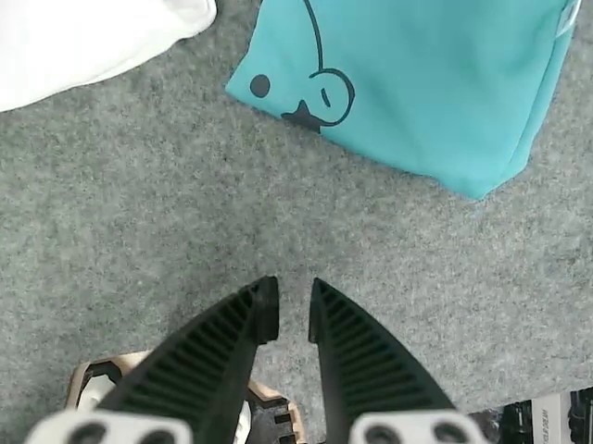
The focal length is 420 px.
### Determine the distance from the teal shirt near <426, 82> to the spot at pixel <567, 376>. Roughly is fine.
23 centimeters

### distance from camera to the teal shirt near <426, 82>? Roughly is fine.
20 centimeters

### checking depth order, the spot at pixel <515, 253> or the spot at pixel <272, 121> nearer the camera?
the spot at pixel <272, 121>

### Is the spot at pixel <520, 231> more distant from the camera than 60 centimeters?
no

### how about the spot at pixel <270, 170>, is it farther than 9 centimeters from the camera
yes

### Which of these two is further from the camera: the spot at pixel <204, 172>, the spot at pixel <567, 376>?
the spot at pixel <567, 376>

